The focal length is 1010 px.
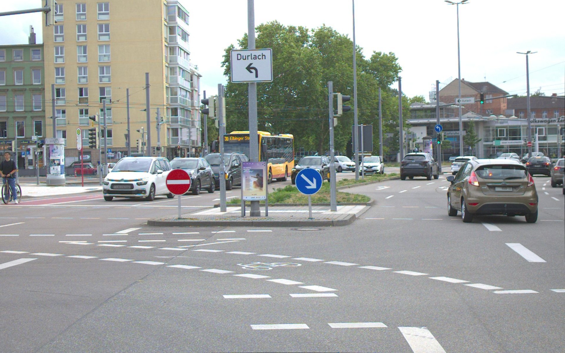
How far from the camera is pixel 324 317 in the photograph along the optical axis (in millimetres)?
9448

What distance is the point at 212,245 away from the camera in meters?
17.2

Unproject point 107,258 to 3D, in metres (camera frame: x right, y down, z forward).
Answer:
(-2.59, 1.26, 15.05)

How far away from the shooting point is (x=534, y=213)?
72.6ft

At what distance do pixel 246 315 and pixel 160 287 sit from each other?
7.36 ft

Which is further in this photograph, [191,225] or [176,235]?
[191,225]

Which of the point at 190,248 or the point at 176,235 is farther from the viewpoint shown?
the point at 176,235

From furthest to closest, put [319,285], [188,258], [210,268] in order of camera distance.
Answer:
[188,258] → [210,268] → [319,285]

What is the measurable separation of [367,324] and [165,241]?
9.29m

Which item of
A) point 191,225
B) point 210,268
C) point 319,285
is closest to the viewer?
point 319,285

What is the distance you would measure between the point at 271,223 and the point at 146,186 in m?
15.5

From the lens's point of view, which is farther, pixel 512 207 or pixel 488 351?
pixel 512 207

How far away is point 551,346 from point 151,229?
544 inches

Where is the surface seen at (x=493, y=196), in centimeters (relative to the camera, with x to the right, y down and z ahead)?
(463, 52, 2192)

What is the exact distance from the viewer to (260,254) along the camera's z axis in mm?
15509

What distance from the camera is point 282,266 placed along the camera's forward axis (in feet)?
45.4

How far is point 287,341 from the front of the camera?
26.8 ft

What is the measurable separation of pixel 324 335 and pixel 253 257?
6.52 m

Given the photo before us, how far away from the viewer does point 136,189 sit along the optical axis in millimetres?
36462

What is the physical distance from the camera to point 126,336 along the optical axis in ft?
27.8

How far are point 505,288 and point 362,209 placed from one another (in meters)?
16.4

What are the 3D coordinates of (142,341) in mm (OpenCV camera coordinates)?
(-1134, 1376, 8296)

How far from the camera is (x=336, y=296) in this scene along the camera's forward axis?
1091 cm
